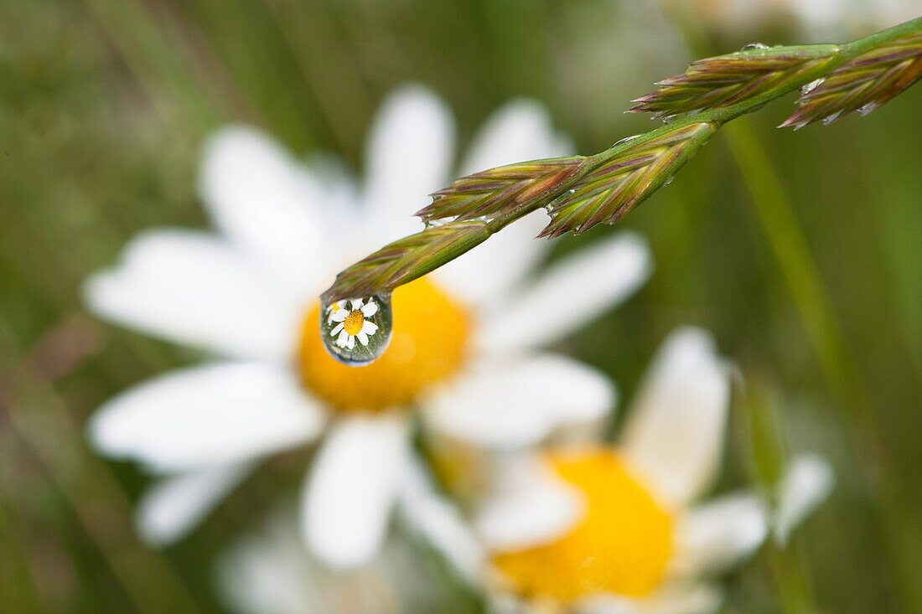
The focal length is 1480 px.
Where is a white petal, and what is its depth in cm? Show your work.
Location: (208, 418)
Opposite edges: (90, 430), (316, 405)
Span in pixels = √((316 - 90)² + (430 - 405)²) = 227 px
Physical span ≈ 1.7 cm
Distance from the camera = focal length × physical span / span in pixels = 1480 × 1.7 / 227 = 11.1 cm
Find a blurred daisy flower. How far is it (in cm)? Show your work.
Location: (287, 354)
Opposite edges: (90, 428), (629, 234)
Span in pixels = √((629 - 90)² + (428 - 234)²) = 573 px
Physical span ≈ 4.4 cm
Distance from the camera = focal length × physical span / span in pixels = 1480 × 4.4 / 573 = 11.4 cm
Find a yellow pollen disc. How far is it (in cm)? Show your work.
Location: (598, 539)
Opposite edges: (526, 596), (644, 489)
Span in pixels = √((644 - 526)² + (596 - 489)²) = 159 px
Physical span ≈ 1.1 cm
Distance from the camera = focal length × physical span / span in pixels = 1480 × 1.1 / 159 = 10.2 cm
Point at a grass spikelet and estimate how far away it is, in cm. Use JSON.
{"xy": [733, 79], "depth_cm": 6.1}
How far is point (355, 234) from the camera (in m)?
0.131
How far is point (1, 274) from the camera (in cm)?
13.6
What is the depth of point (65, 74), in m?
0.122
